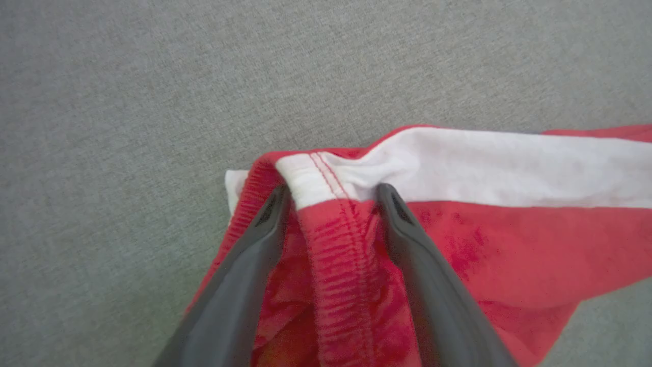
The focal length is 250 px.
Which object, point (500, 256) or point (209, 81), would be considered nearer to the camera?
point (500, 256)

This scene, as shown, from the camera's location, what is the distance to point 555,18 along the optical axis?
17.7cm

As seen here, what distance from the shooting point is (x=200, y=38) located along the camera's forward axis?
0.141 metres

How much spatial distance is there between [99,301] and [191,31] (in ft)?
0.483

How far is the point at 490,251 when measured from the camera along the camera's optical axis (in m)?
0.116

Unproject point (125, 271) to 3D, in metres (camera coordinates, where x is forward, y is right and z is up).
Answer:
(0.117, -0.094, -0.046)

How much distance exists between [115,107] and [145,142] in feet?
0.084

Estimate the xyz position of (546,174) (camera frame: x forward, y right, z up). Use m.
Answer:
(0.122, 0.112, 0.000)

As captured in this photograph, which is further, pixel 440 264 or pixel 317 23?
pixel 317 23

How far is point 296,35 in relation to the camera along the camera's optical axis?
147mm

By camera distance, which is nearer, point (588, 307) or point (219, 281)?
point (219, 281)

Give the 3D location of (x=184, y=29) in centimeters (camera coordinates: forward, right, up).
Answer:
(14.1, -7.9, 8.3)

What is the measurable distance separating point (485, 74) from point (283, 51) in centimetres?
12.8

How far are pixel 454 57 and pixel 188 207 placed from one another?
0.179 m

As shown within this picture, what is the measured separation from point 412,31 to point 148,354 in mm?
228

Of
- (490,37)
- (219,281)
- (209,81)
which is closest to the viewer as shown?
(219,281)

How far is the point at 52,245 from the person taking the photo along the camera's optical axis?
4.49 inches

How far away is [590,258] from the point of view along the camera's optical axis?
12.1cm

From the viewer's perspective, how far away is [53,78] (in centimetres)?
12.8

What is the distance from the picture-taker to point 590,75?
17.2 cm

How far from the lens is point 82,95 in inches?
5.02

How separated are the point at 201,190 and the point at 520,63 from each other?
215 millimetres

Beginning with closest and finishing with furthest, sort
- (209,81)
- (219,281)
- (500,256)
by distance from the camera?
(219,281)
(500,256)
(209,81)
